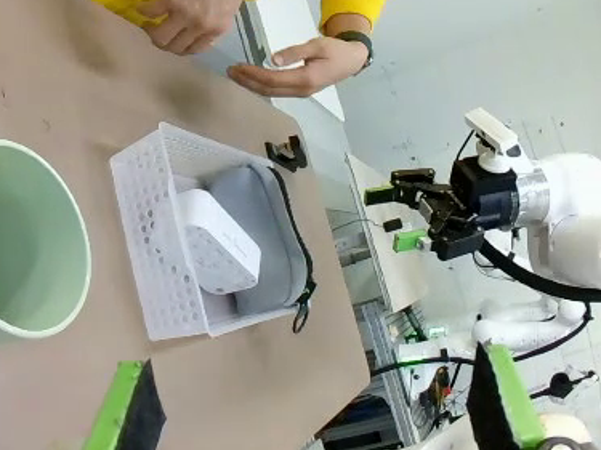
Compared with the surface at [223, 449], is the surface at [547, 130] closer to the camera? No
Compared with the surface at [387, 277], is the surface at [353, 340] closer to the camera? Yes
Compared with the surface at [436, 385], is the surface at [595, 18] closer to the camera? No
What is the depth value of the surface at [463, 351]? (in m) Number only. 2.22
